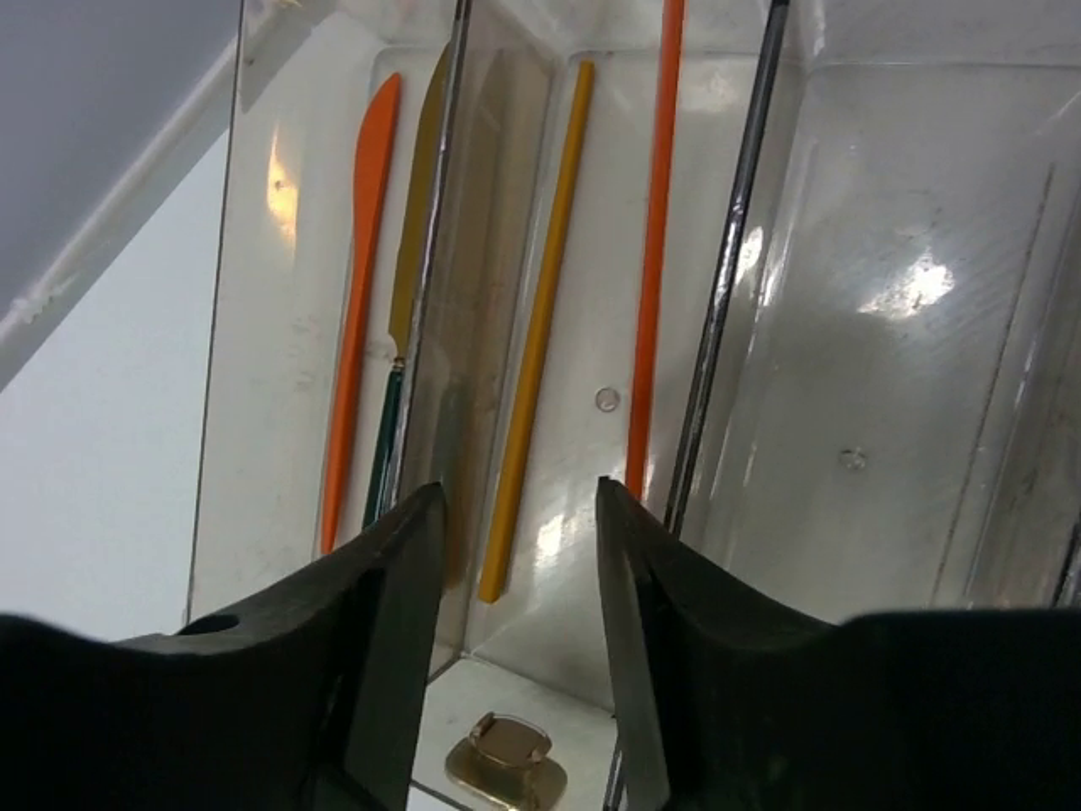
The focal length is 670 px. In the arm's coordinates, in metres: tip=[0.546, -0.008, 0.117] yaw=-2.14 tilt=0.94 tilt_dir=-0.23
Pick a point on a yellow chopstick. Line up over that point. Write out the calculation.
Yellow chopstick: at (509, 497)
Where the gripper would land: (630, 465)
Error right in the picture ≈ -0.043 m
Error up in the picture ≈ -0.012 m
Picture right, in the arm's axes = (cos(yaw), sin(yaw)) = (cos(-2.14), sin(-2.14)) = (-0.539, -0.842)
Picture up, in the arm's axes = (-sin(yaw), cos(yaw)) = (0.842, -0.539)
Move = error right · picture right + error up · picture up = -0.043 · (-0.539, -0.842) + (-0.012) · (0.842, -0.539) = (0.013, 0.043) m
New position = tip + move = (0.546, -0.008) + (0.013, 0.043) = (0.559, 0.035) m
Length of the move = √(0.013² + 0.043²) = 0.045 m
Already lined up (within 0.02 m)? 0.045 ≥ 0.02, so no
